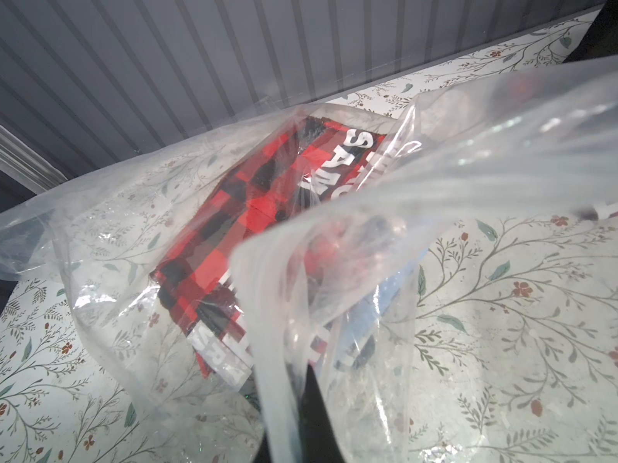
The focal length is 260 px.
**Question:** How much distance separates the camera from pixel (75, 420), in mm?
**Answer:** 279 millimetres

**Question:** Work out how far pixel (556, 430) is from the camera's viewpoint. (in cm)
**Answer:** 20.4 centimetres

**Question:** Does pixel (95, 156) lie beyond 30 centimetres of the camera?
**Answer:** Yes

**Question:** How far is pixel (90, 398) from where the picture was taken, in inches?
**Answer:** 11.4 inches

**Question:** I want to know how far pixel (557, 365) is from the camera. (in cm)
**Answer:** 22.4 centimetres

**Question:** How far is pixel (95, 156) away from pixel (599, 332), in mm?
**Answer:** 775 millimetres

